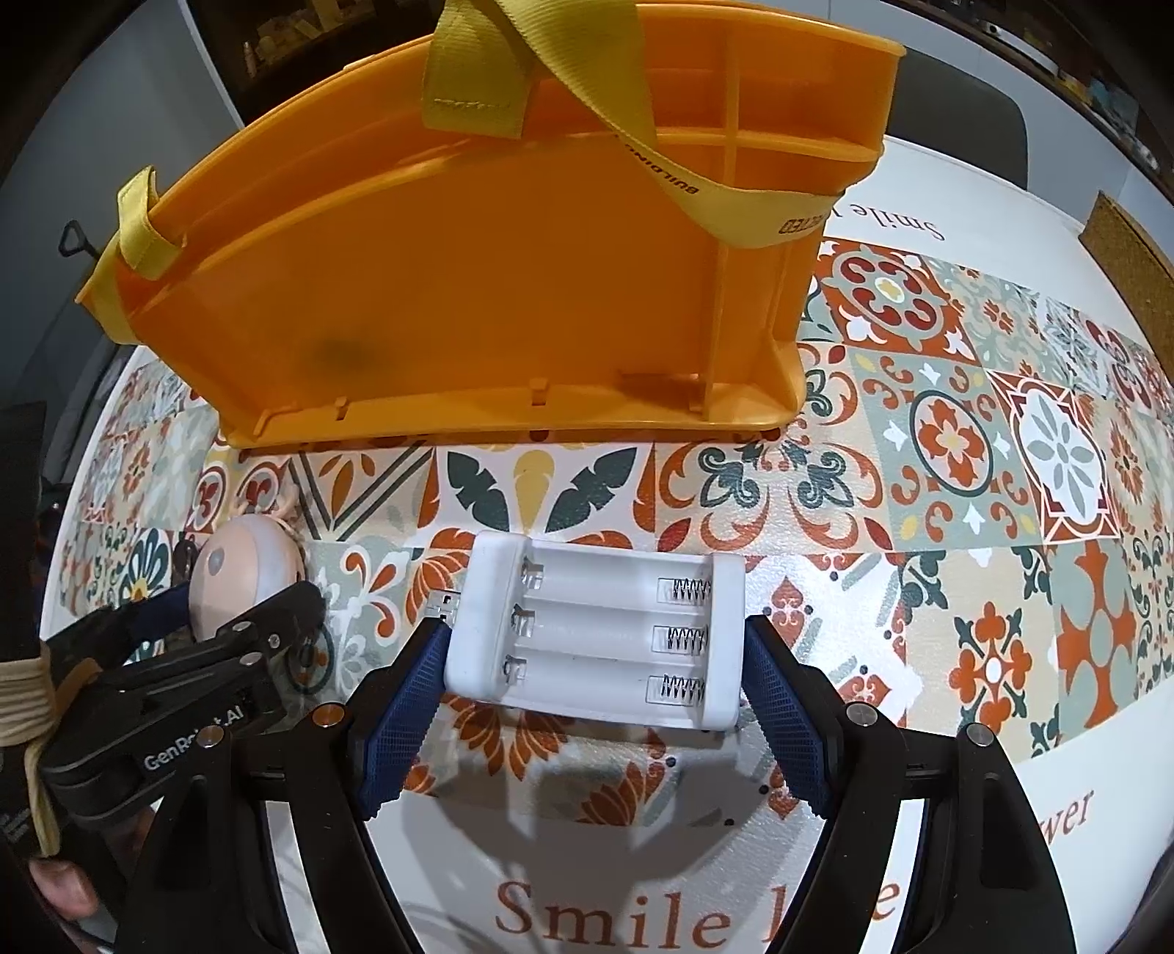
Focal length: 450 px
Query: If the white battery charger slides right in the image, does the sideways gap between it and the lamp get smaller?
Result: no
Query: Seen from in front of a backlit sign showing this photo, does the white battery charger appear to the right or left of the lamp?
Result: right
